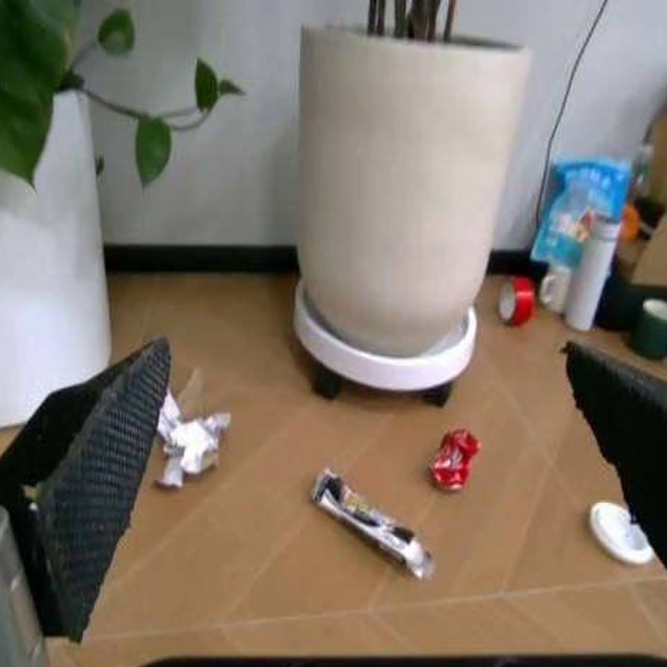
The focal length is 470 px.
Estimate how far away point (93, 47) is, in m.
1.05
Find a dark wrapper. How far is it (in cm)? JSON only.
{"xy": [369, 524], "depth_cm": 69.1}
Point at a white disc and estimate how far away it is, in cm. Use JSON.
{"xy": [616, 530], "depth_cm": 74.4}
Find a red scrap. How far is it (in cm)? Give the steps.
Location: (453, 457)
Edge pixels: (437, 452), (470, 466)
Size in pixels = √((470 - 437)² + (466 - 452)²) = 36 px
True size ≈ 5.8 cm
Depth = focal length · true size / size in pixels = 470 · 5.8 / 36 = 75.7 cm
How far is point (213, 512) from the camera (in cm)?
72.8
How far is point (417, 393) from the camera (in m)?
0.98
